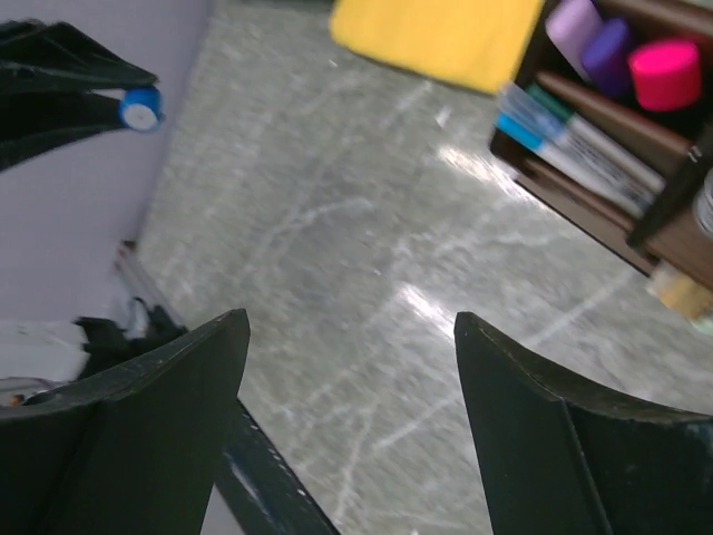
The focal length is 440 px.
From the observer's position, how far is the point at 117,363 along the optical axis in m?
0.58

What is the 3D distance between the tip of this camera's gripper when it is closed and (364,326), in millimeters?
305

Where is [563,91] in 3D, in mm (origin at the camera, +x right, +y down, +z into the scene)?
(110, -96, 242)

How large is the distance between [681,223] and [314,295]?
14.19 inches

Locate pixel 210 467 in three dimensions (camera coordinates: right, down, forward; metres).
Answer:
(-0.040, 0.053, 0.113)

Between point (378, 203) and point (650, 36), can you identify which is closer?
point (650, 36)

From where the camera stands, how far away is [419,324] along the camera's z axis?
0.41m

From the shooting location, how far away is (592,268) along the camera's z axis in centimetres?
32.1

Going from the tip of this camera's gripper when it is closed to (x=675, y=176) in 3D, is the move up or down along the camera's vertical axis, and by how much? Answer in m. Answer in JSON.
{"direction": "up", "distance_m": 0.060}

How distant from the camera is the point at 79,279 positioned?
821 mm

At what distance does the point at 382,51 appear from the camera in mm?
431

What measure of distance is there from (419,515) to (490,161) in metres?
0.32

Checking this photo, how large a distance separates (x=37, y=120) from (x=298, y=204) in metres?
0.27

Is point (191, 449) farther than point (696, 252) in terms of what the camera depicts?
No

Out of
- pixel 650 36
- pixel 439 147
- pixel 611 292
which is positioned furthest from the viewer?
pixel 439 147

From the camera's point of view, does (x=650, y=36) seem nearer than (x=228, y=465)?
Yes

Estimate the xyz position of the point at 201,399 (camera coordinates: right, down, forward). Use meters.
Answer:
(-0.040, 0.033, 0.107)

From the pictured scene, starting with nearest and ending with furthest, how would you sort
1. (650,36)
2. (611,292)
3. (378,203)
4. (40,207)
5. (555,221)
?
(650,36) < (611,292) < (555,221) < (378,203) < (40,207)

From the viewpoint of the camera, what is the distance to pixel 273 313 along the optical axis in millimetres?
545

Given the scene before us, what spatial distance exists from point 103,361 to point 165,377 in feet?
1.87

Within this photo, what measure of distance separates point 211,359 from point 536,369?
79mm

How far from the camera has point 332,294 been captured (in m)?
0.48

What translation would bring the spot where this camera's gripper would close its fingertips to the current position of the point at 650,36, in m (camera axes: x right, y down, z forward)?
(0.141, -0.128, 0.057)

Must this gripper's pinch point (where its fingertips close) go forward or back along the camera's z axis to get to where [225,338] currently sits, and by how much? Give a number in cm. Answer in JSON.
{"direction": "back", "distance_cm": 2.5}

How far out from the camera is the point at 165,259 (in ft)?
2.40

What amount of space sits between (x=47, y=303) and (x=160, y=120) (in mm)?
662

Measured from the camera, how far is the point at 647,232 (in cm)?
22.3
